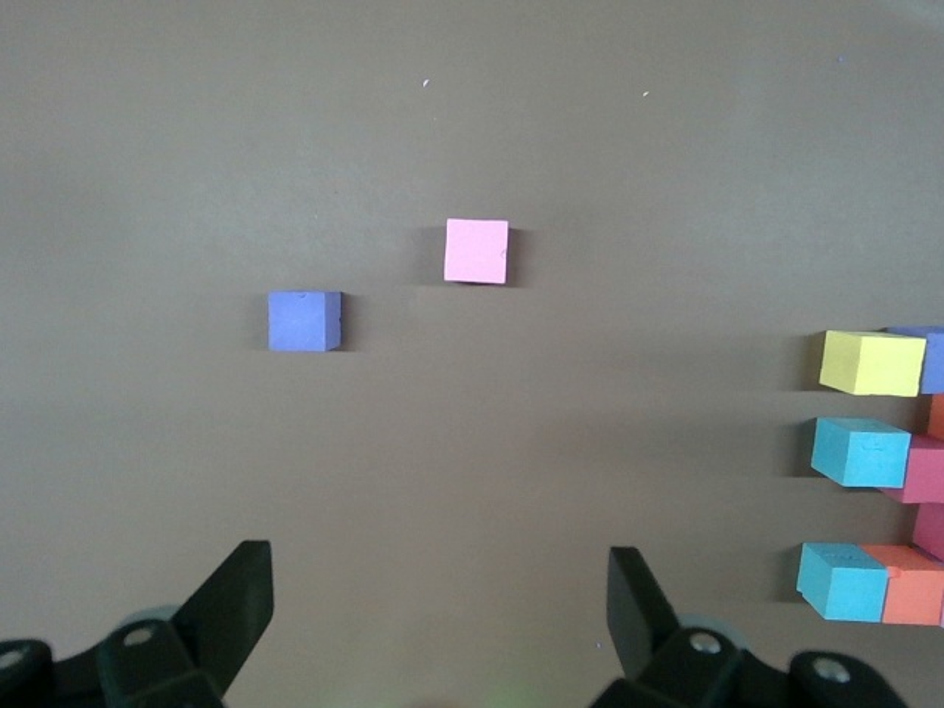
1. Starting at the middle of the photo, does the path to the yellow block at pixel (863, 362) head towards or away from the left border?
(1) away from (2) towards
(1) away from
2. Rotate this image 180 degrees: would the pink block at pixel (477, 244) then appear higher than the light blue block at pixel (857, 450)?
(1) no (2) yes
(1) no
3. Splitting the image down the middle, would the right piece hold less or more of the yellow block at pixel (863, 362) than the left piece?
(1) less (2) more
(2) more
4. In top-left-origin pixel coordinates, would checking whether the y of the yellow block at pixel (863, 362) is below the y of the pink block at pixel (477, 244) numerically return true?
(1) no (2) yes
(1) no
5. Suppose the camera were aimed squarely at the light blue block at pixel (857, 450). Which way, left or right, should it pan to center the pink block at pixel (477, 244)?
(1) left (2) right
(1) left
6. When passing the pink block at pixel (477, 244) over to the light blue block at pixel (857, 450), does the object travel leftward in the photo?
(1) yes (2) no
(2) no
